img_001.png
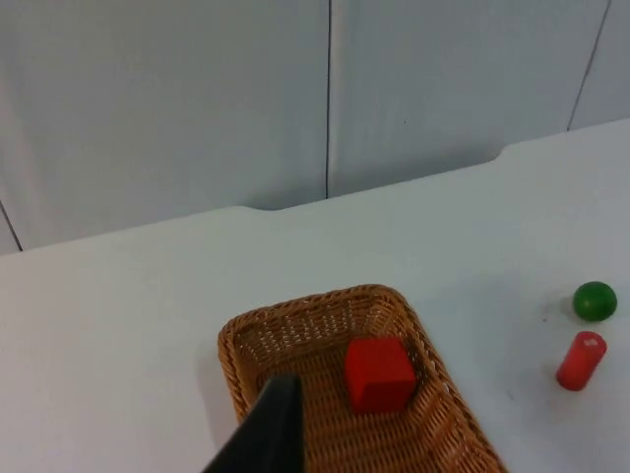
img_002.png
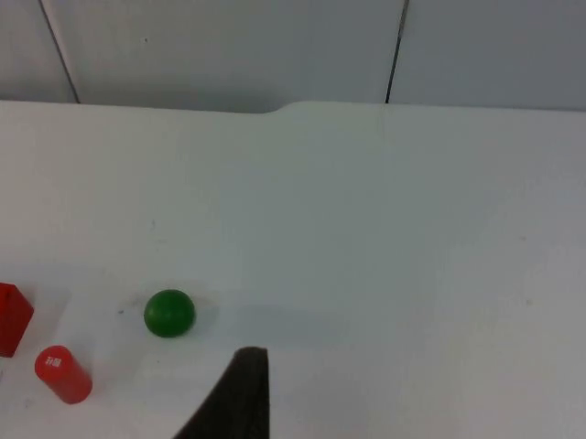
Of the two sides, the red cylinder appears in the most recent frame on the left.
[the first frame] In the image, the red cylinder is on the right.
